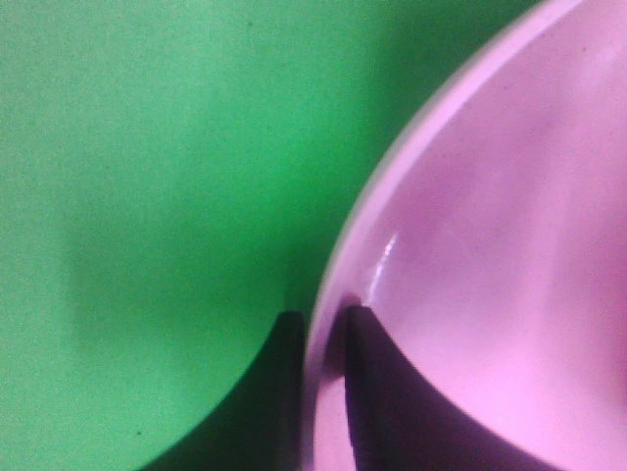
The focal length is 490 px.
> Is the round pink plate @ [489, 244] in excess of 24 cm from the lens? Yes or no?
no
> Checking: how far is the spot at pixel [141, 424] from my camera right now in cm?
approximately 12.1 cm
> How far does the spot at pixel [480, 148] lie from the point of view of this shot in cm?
approximately 10.6 cm
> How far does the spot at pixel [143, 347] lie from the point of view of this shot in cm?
approximately 11.5 cm
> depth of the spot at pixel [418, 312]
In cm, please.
approximately 11.7 cm
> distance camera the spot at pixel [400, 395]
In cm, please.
approximately 8.0 cm
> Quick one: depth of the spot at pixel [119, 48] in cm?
approximately 9.6 cm
